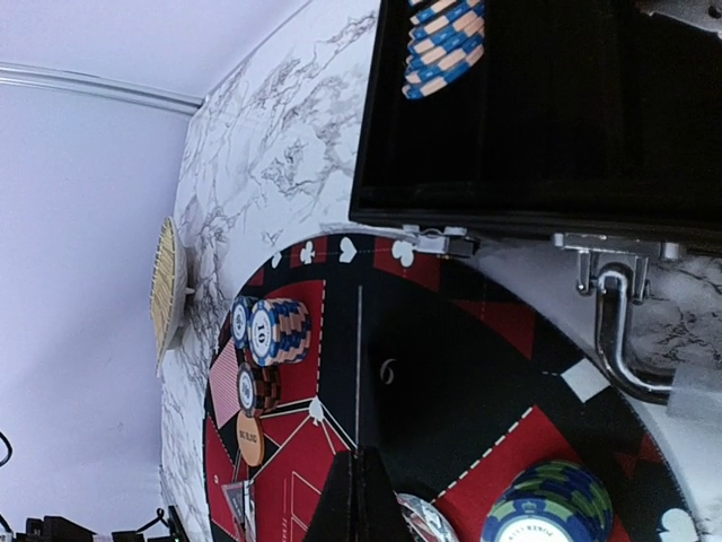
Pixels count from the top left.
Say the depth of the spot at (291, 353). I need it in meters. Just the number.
0.222
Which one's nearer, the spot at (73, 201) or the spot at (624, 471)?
spot at (624, 471)
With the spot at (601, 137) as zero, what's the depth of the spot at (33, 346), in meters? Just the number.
0.437
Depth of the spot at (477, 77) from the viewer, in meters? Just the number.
0.118
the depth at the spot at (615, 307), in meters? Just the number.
0.080
